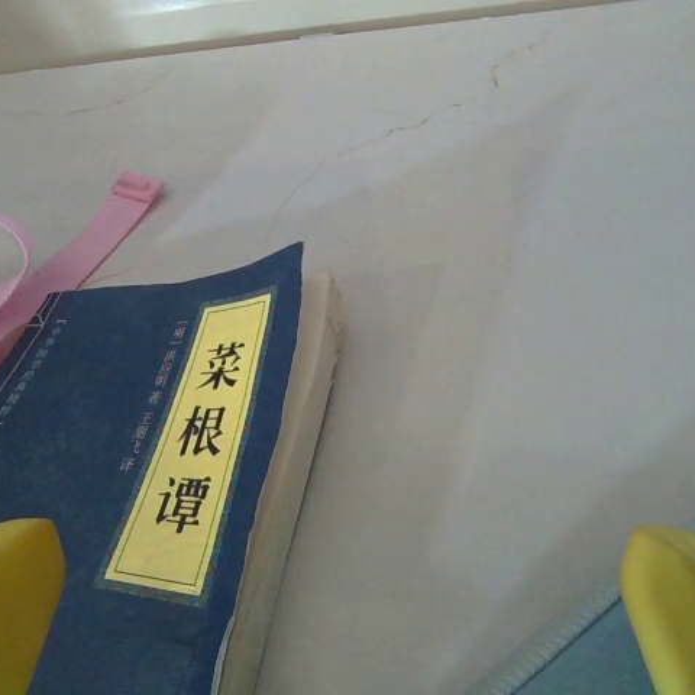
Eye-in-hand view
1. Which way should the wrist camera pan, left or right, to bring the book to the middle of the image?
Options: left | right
left
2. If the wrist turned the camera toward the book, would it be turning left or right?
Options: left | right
left
